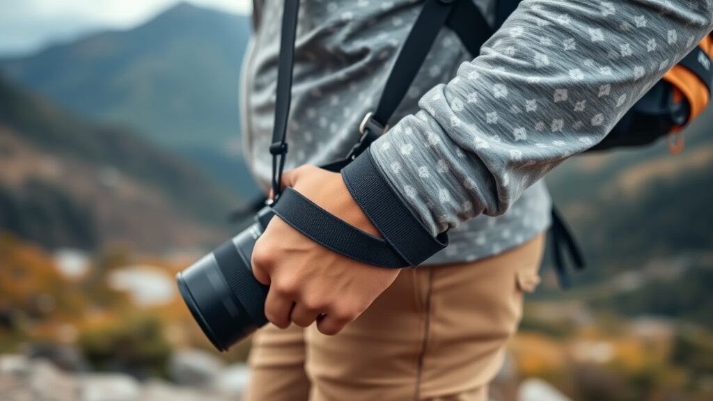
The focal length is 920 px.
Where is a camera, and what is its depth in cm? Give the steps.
Location: (228, 287)
Opposite edges: (213, 344), (263, 207)
Size in pixels = sqrt((263 - 213)^2 + (344 - 207)^2) = 146 px
True size: about 11.6 cm
Distance from the camera = focal length * true size / size in pixels = 920 * 11.6 / 146 = 73.1 cm
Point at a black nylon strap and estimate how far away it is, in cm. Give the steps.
Location: (335, 232)
Opposite edges: (276, 202), (405, 266)
Size in pixels = sqrt((405 - 276)^2 + (266 - 202)^2) = 144 px
True size: about 10.3 cm
Distance from the camera = focal length * true size / size in pixels = 920 * 10.3 / 144 = 65.8 cm
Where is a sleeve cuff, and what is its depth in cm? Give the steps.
Location: (390, 211)
Opposite edges: (350, 163), (427, 257)
Size in pixels = sqrt((427 - 350)^2 + (257 - 163)^2) = 122 px
True size: about 8.7 cm
Distance from the camera = focal length * true size / size in pixels = 920 * 8.7 / 122 = 65.6 cm
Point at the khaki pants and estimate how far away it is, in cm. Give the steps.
Location: (406, 337)
Opposite edges: (247, 393), (538, 282)
Size in pixels = sqrt((538 - 247)^2 + (393 - 282)^2) = 311 px
True size: about 26.8 cm
Distance from the camera = focal length * true size / size in pixels = 920 * 26.8 / 311 = 79.3 cm
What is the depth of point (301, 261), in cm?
66.6
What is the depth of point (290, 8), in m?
0.748
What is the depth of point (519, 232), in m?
0.820
